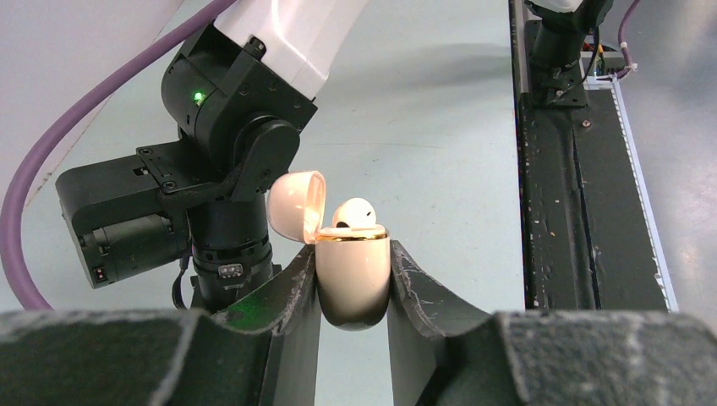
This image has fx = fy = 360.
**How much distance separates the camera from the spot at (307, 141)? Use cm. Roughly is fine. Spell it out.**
fifty-four centimetres

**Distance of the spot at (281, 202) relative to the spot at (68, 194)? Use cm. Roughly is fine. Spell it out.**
sixteen centimetres

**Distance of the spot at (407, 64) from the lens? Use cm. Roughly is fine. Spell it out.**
sixty centimetres

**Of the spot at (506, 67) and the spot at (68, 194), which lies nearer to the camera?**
the spot at (68, 194)

